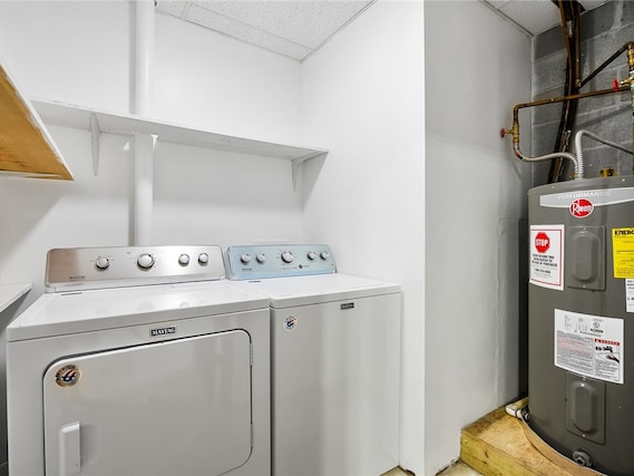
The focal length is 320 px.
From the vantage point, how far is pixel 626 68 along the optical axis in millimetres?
1666

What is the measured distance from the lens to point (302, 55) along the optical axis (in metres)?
2.20

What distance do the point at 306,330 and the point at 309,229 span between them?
1048 mm

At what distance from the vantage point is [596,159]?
177 centimetres

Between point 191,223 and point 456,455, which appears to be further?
point 191,223

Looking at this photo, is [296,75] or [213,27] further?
[296,75]

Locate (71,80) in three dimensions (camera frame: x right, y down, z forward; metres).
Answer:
(-1.21, -0.78, 1.52)

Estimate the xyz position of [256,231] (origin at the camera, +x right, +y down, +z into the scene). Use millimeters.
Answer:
(-398, -43, 2073)

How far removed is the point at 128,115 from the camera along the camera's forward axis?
4.47 feet

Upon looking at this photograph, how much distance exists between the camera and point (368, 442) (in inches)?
55.5

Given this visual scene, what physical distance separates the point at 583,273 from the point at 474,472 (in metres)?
1.01

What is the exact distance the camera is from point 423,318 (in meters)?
1.42

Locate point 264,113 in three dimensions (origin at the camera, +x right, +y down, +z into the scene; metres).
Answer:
(-0.36, -0.84, 2.13)

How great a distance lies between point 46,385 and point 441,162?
163 cm

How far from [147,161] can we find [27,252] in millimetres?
685

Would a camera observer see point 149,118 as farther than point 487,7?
No

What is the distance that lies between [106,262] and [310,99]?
1604mm

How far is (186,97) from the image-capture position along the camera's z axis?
1.84 m

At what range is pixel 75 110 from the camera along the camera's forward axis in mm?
1283

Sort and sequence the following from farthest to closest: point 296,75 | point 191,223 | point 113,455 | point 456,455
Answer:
1. point 296,75
2. point 191,223
3. point 456,455
4. point 113,455

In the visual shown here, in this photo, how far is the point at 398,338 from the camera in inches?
58.8

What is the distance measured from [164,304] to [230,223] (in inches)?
38.3

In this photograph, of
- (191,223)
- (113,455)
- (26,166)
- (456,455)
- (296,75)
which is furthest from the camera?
(296,75)
